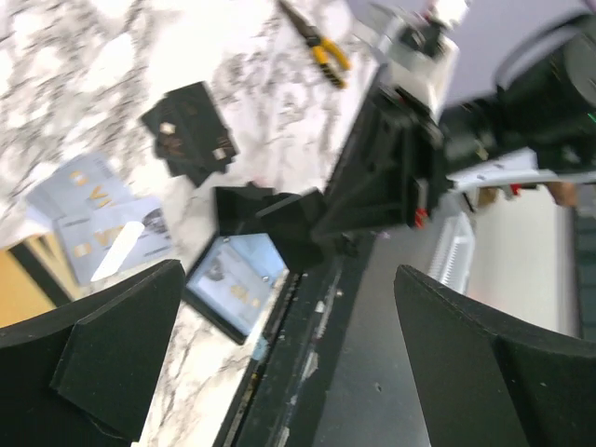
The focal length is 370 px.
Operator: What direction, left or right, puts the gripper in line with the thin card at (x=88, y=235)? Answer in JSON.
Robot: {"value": "left"}
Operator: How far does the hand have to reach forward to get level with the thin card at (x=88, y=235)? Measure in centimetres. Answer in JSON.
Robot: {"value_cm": 10.1}
